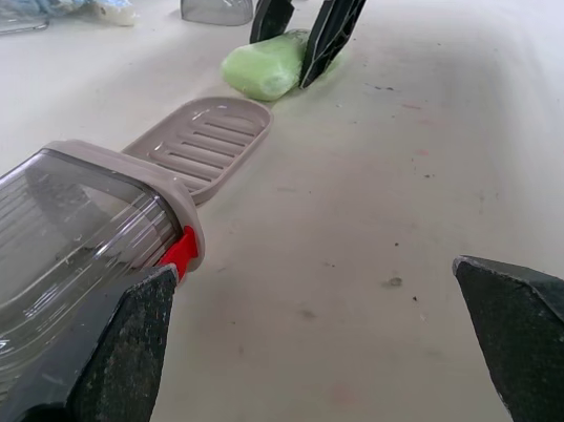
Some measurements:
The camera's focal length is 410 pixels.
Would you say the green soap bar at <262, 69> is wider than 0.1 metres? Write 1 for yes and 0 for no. 0
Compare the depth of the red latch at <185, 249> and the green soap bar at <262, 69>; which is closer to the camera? The red latch
